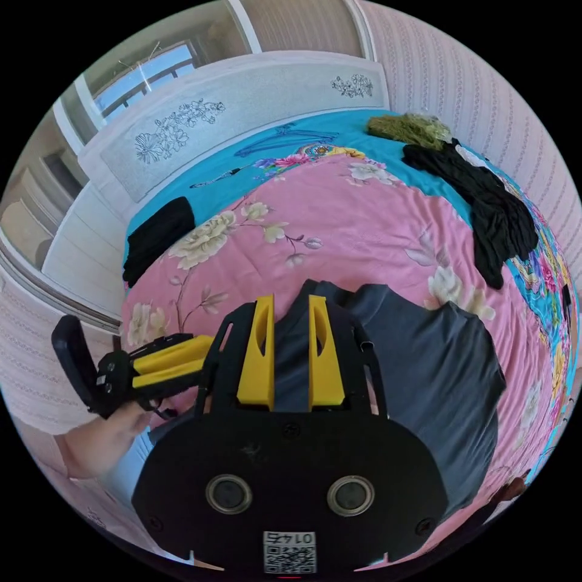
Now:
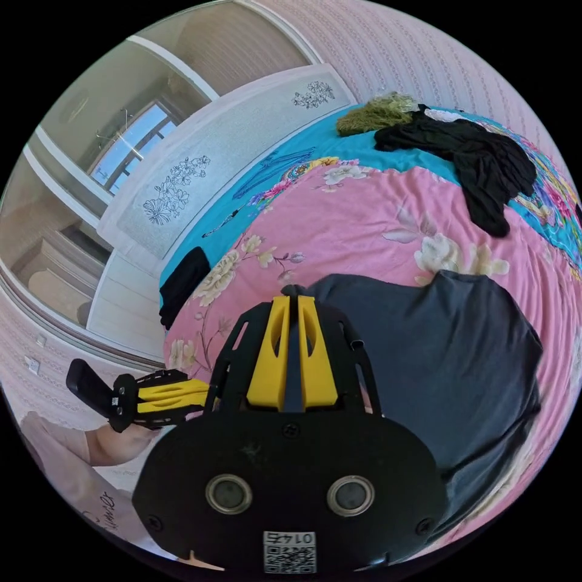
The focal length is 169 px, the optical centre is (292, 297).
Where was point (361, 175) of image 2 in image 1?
[387, 181]
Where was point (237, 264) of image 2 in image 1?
[232, 229]
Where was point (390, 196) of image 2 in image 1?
[416, 216]
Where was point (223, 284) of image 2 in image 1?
[212, 248]
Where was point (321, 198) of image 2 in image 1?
[346, 189]
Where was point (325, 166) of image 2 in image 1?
[350, 157]
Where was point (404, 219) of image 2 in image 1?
[424, 242]
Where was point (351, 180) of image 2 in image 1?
[377, 183]
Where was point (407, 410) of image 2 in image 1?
[400, 416]
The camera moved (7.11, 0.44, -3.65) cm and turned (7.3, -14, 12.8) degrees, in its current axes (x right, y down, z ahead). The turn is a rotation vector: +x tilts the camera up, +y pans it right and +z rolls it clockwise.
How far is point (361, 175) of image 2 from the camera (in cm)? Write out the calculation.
In image 1: (387, 181)
Lens distortion: too large to triangulate
Depth ≈ 31.1 cm
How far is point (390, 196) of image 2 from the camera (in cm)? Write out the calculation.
In image 1: (416, 216)
Lens distortion: too large to triangulate
Depth ≈ 23.6 cm
